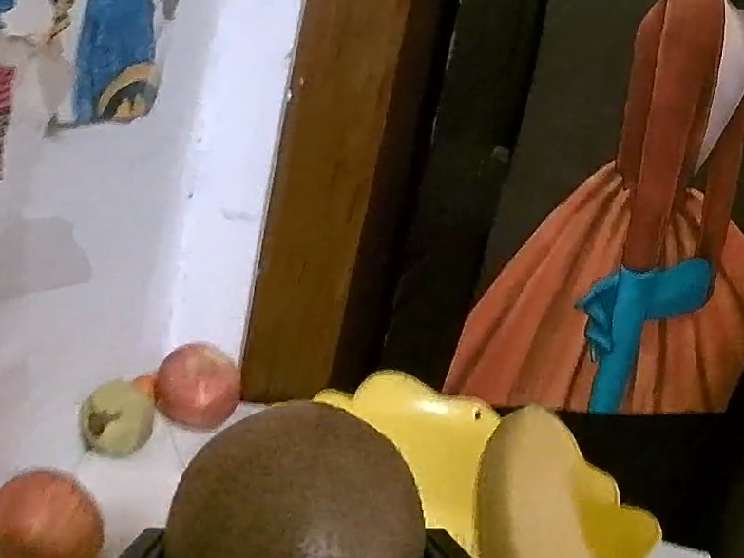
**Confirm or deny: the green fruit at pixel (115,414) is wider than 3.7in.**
No

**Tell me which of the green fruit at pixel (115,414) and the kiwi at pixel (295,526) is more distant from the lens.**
The green fruit

